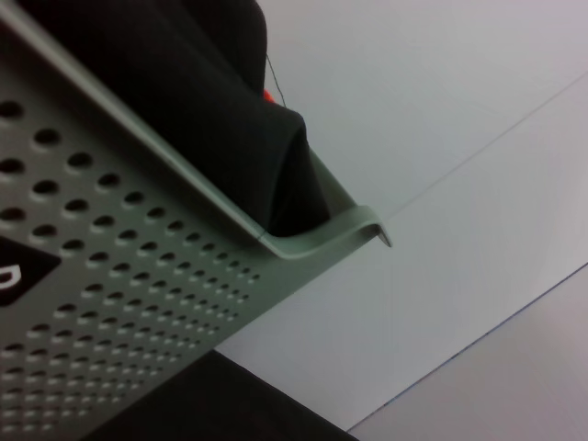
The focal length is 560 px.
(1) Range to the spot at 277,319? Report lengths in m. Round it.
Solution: 0.69
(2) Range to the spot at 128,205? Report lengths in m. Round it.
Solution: 0.15
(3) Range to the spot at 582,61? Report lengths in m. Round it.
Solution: 0.61
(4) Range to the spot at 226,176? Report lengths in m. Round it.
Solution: 0.15
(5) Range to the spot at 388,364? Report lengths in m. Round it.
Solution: 0.84
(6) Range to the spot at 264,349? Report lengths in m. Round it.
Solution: 0.72
